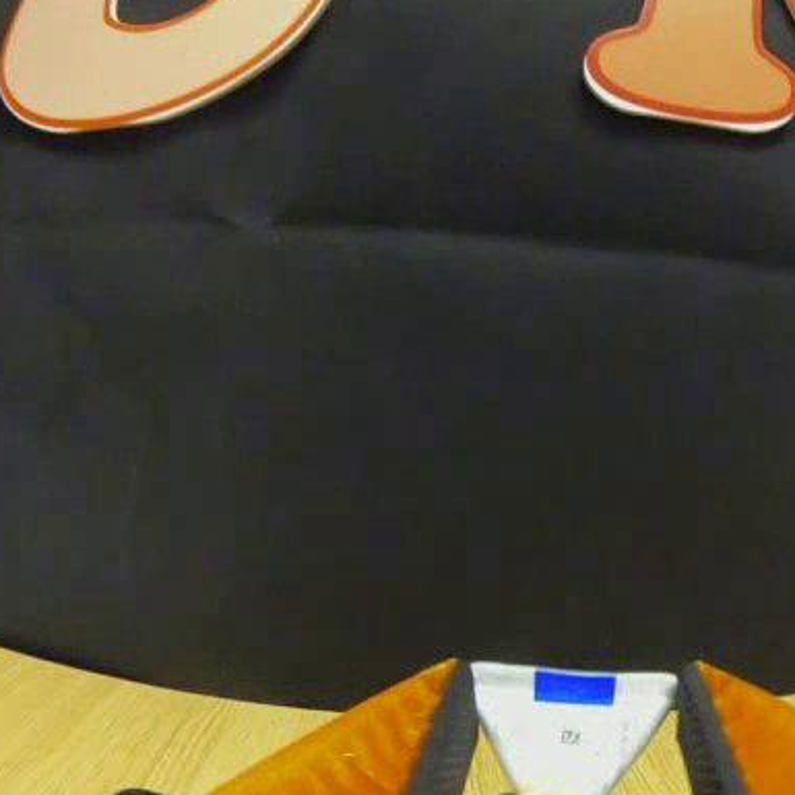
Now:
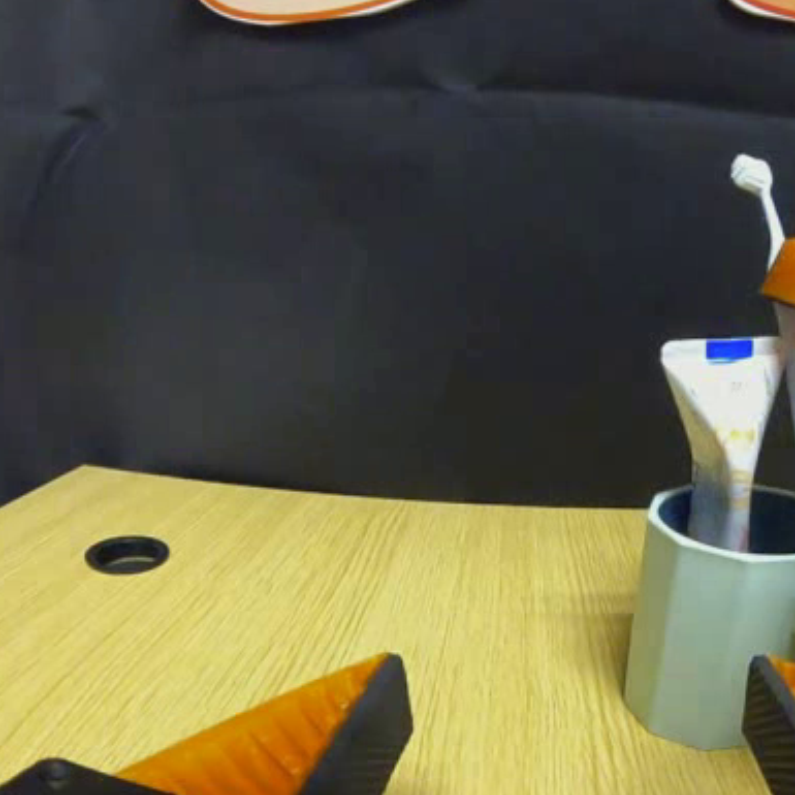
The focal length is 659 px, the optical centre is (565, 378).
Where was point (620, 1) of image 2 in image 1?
[455, 99]
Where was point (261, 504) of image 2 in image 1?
[69, 689]
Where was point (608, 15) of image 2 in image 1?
[438, 119]
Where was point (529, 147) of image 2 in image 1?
[331, 295]
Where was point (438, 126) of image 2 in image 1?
[225, 267]
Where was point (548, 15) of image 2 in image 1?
[363, 120]
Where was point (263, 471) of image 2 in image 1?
[73, 649]
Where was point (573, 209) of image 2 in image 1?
[385, 376]
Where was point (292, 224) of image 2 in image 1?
[71, 380]
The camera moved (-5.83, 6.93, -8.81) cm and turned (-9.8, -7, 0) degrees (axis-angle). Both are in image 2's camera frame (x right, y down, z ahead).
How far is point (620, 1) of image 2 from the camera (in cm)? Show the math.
Same point in image 1: (455, 99)
Lens distortion: too large to triangulate
Depth ≈ 38.1 cm
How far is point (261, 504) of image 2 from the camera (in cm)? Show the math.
Same point in image 1: (69, 689)
Lens distortion: too large to triangulate
Depth ≈ 47.0 cm
